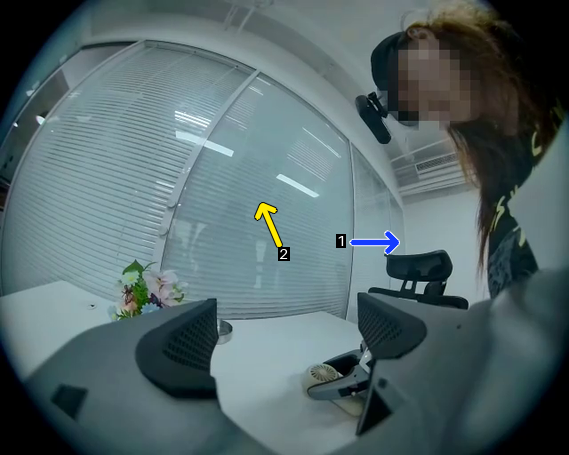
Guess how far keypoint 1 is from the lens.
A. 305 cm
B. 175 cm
B.

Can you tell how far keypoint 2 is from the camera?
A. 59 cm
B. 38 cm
A.

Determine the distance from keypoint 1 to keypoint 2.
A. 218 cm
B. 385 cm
A.

